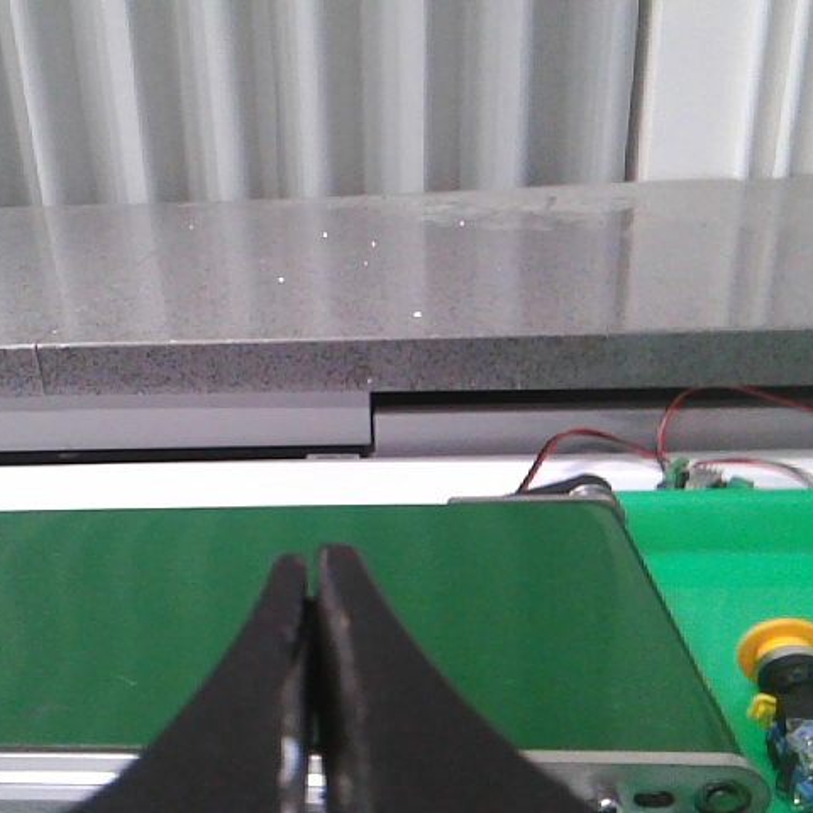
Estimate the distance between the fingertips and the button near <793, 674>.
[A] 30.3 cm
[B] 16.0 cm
[A] 30.3 cm
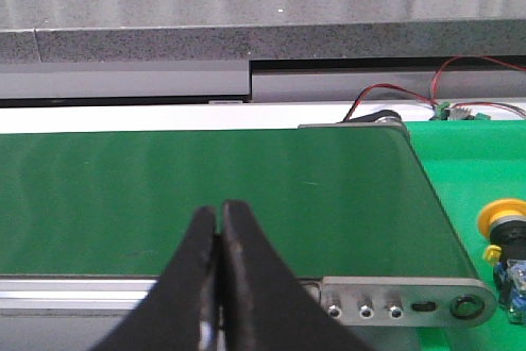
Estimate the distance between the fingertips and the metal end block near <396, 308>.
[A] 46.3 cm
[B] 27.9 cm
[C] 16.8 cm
[C] 16.8 cm
